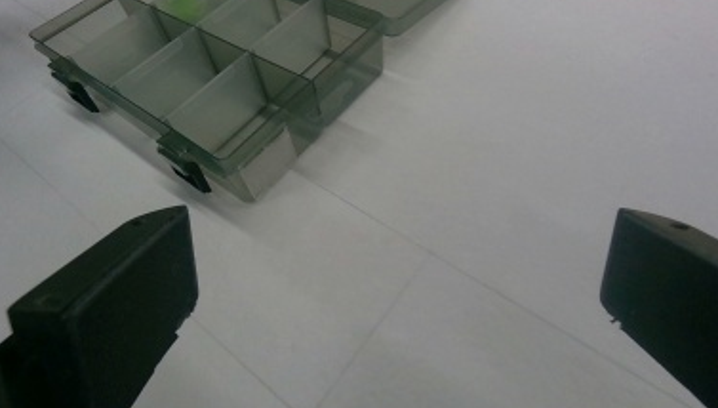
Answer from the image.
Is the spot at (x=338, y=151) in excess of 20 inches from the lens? nope
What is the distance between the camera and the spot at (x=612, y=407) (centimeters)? 15.9
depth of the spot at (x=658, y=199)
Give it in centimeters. 20.3
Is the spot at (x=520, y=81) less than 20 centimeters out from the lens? nope
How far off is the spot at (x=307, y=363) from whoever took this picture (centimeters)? 18.0
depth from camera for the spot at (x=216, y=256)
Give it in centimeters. 21.3
